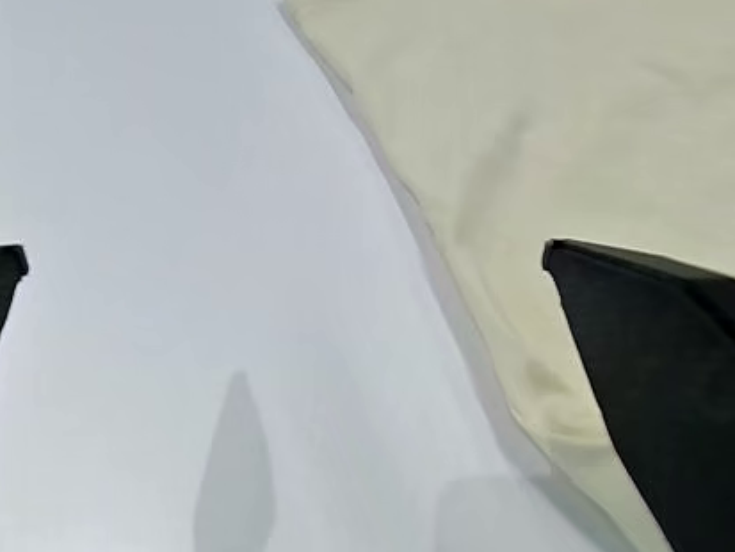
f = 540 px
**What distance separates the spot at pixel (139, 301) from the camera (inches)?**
7.4 inches.

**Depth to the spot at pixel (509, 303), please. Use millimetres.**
200 millimetres.

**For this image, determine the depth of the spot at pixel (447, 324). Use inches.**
7.7 inches.

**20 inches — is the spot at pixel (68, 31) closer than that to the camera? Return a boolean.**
True

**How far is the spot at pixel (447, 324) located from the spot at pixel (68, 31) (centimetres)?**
23.4 centimetres.

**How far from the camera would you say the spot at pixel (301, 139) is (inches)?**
9.1 inches.

